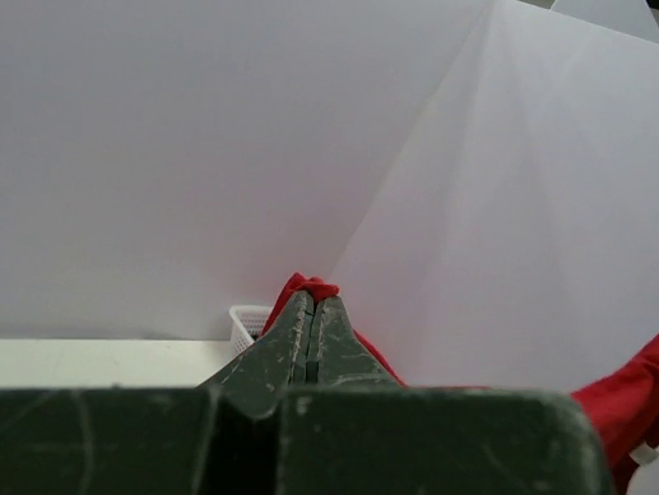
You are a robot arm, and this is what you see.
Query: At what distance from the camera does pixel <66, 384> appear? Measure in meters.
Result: Approximately 0.837 m.
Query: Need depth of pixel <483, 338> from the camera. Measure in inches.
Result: Roughly 38.1 in from the viewpoint.
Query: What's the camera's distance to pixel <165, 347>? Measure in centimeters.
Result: Roughly 104.4 cm from the viewpoint.
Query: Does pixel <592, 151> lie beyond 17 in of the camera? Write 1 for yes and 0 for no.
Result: 1
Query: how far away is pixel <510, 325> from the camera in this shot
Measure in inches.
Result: Looks like 36.7 in.
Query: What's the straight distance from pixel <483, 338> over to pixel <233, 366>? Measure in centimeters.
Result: That's roughly 94.7 cm.
